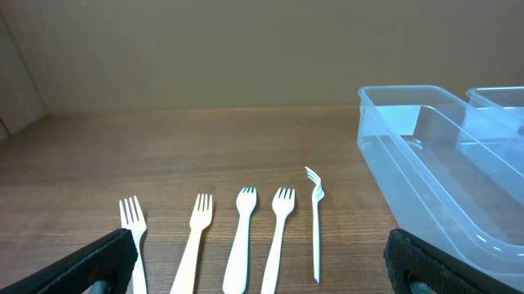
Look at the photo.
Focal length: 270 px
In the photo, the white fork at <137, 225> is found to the left of the gripper.
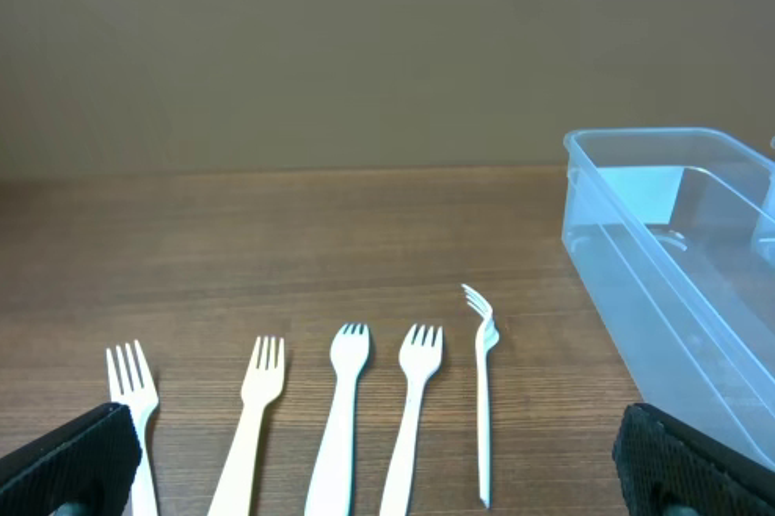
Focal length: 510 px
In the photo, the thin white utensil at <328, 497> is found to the left of the gripper.
